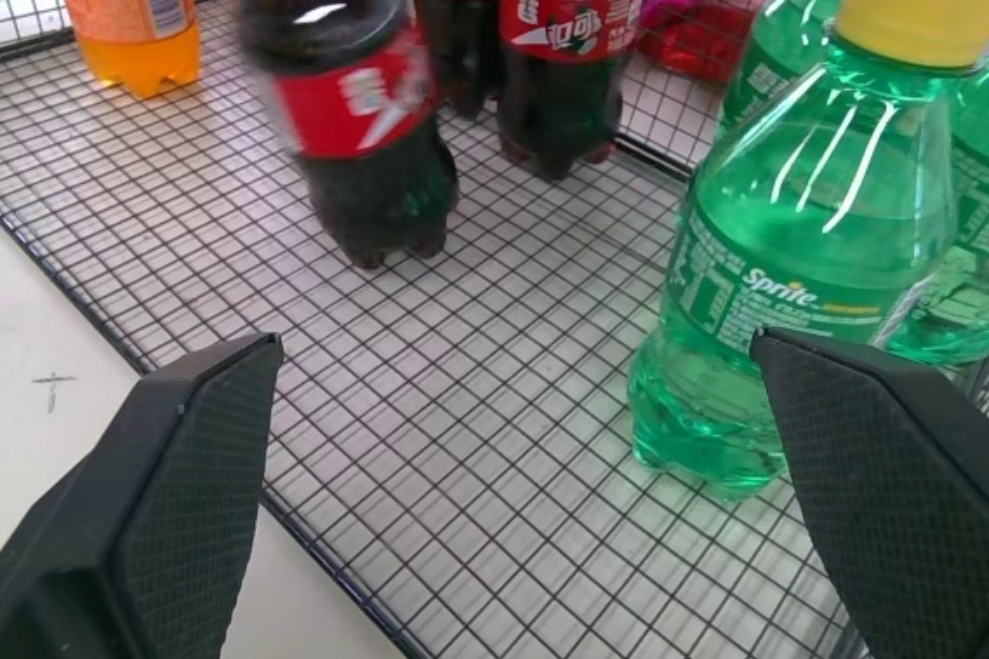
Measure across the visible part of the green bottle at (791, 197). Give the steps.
Physical size ≈ 5.9 cm
Edges: (714, 149), (925, 281)
Size in the image = sqrt((925 - 714)^2 + (281 - 149)^2) = 249 px
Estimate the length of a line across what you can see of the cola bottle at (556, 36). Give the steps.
Physical size ≈ 5.9 cm
Edges: (500, 31), (634, 44)
Size in the image = sqrt((634 - 500)^2 + (44 - 31)^2) = 135 px
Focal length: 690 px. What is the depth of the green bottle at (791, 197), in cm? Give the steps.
Distance from the camera = focal length * physical size / size in the image = 690 * 5.9 / 249 = 16.3 cm
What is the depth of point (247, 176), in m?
0.33
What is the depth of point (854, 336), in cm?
17.2
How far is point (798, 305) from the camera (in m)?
0.16
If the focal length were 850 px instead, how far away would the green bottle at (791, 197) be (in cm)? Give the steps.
Distance from the camera = focal length * physical size / size in the image = 850 * 5.9 / 249 = 20.1 cm
